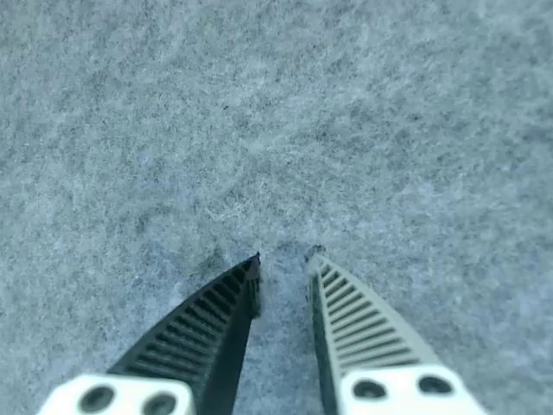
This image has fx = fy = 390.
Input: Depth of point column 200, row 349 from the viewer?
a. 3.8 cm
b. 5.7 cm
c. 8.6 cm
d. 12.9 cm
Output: c
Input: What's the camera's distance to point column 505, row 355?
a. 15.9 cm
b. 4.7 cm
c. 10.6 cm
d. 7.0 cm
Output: c
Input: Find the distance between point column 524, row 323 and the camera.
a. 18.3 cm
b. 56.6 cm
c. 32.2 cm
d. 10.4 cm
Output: d
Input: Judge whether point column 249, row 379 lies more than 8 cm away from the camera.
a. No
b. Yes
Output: b
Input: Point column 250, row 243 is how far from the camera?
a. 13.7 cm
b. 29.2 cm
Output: a
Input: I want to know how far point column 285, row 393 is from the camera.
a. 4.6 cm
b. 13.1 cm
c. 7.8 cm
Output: b
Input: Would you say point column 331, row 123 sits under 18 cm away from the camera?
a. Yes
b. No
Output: a
